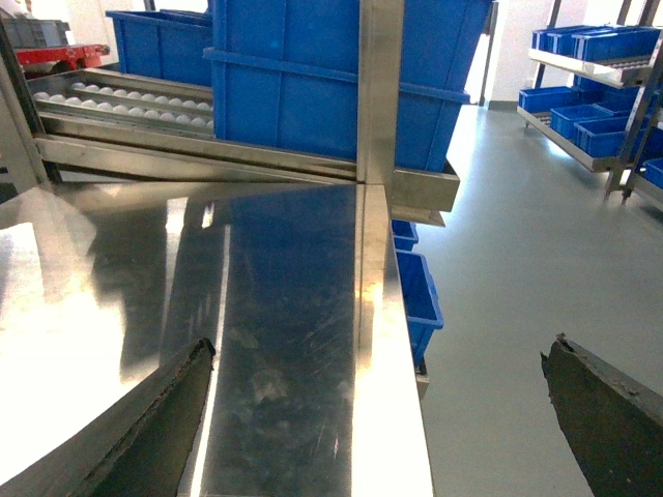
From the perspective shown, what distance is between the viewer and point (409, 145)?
78.4 centimetres

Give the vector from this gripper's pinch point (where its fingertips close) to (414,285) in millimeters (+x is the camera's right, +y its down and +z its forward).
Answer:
(234, 64, 1214)

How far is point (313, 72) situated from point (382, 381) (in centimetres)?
57.1

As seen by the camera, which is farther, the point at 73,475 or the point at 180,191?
the point at 180,191

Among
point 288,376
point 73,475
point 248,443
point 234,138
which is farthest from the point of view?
point 234,138

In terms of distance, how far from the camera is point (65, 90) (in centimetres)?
105.4

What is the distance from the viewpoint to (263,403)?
1.073 ft

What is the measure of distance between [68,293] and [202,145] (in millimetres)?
407

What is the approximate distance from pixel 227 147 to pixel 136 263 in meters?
0.339

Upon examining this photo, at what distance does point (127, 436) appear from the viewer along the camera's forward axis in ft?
0.235

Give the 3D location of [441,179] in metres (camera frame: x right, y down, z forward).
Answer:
(0.196, -0.148, 0.784)

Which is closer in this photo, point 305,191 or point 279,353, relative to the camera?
point 279,353

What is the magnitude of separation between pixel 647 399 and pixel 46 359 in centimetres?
42.9

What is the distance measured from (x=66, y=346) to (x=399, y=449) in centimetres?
30.8

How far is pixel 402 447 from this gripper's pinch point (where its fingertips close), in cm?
22.6

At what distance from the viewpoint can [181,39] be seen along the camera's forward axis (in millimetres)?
1143

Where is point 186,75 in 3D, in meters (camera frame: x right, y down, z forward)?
(-0.436, -0.529, 1.191)

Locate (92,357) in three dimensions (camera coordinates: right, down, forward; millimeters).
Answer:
(-217, 89, 366)

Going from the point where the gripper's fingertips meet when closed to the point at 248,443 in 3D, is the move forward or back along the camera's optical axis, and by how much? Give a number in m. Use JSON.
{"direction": "forward", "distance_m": 0.195}

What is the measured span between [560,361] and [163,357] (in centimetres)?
34.9

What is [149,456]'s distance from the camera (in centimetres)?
7.8

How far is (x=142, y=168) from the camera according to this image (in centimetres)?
75.6

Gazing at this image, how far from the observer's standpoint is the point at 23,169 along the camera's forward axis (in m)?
0.746

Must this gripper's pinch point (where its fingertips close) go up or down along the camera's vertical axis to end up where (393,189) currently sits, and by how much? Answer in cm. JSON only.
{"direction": "up", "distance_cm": 15.4}

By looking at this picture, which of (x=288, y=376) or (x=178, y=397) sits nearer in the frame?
(x=178, y=397)

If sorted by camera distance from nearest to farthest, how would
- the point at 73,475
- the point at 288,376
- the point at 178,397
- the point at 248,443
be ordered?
the point at 73,475 → the point at 178,397 → the point at 248,443 → the point at 288,376

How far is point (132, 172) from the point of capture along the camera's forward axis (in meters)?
0.759
